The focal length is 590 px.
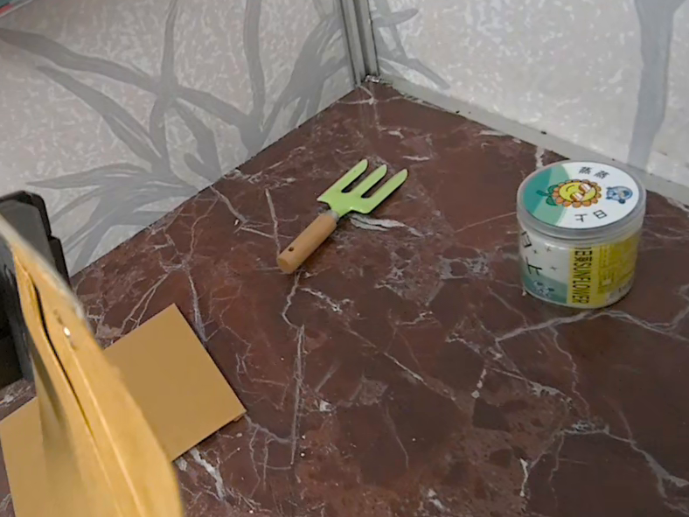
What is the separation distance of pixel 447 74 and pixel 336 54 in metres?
0.173

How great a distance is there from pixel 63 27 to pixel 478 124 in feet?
1.677

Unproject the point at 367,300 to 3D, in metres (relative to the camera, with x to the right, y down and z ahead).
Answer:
(0.015, 0.039, 0.619)

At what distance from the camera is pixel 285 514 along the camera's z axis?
0.478 meters

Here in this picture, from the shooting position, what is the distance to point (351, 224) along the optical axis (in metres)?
0.699

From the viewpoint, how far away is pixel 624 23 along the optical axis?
636 millimetres

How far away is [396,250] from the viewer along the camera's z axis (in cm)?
65.9

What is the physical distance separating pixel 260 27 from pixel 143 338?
442mm

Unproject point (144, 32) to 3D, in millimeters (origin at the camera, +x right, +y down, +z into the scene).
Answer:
(-254, -271, 716)

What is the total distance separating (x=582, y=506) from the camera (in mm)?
466

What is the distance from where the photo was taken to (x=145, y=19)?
0.709m

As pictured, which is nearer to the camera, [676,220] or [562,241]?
[562,241]

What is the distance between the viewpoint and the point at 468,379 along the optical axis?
54.3 cm

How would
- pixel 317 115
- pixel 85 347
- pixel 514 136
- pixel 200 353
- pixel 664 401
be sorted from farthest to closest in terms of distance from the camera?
1. pixel 317 115
2. pixel 514 136
3. pixel 200 353
4. pixel 664 401
5. pixel 85 347

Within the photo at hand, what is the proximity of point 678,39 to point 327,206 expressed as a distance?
33.5 cm

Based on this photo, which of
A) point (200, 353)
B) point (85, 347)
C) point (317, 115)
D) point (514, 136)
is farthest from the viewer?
point (317, 115)

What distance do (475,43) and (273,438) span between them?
0.505m

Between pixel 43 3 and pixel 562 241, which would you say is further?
pixel 43 3

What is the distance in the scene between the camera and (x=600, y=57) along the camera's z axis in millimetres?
671

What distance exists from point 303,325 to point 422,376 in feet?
0.404

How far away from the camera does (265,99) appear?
87.7 centimetres

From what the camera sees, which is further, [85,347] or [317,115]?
[317,115]

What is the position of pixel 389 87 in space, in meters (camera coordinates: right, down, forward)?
(0.051, -0.223, 0.881)
